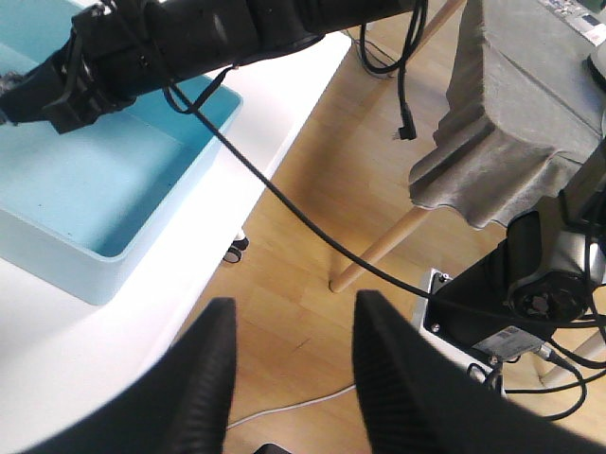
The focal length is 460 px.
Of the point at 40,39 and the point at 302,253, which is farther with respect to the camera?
the point at 302,253

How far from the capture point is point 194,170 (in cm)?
43.3

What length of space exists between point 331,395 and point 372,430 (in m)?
1.275

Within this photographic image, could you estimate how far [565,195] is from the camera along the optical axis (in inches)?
16.18

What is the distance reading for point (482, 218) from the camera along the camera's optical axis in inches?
39.91

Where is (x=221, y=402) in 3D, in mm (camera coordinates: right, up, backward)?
(-17, -40, -96)

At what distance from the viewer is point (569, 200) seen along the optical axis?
0.399m

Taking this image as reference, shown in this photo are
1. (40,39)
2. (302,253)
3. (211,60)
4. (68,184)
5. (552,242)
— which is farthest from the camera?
(302,253)

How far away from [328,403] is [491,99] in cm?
88.0

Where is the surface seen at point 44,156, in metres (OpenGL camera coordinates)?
(-0.263, 0.050, -0.475)

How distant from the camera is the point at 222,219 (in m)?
0.520

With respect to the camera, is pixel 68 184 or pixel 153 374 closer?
pixel 153 374

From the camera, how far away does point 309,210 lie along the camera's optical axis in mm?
1619

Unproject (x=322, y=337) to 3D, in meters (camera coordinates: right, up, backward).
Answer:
(0.056, -0.387, -1.373)

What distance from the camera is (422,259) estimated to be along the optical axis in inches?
66.94

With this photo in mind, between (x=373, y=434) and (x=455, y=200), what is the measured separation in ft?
3.213

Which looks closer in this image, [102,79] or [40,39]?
[102,79]

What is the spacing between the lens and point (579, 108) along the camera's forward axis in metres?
1.063

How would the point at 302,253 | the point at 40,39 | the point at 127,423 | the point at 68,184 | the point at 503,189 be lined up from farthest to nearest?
the point at 302,253, the point at 503,189, the point at 40,39, the point at 68,184, the point at 127,423

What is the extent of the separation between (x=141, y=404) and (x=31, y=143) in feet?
1.590

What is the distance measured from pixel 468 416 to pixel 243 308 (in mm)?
1291

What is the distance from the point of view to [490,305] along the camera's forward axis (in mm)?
451

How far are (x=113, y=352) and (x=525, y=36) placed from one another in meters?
1.207
